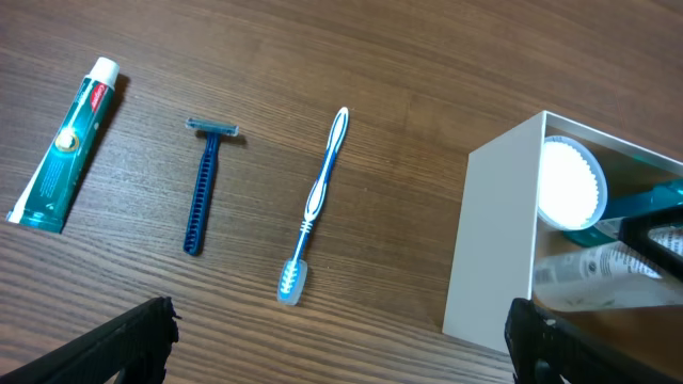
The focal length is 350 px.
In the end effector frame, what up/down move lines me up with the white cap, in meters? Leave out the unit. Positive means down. -0.036
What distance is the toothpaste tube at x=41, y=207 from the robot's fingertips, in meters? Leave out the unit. 0.279
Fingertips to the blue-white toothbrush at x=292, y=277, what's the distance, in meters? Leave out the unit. 0.187
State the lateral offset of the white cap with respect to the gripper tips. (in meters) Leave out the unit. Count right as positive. -0.194
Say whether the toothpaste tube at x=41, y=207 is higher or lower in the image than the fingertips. higher
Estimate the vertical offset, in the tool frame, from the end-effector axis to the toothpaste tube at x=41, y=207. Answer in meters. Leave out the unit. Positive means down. 0.051
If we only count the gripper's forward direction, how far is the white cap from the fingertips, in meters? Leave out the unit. 0.222
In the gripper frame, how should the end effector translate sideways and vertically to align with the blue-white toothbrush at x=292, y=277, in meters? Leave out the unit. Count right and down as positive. [-0.038, 0.109]
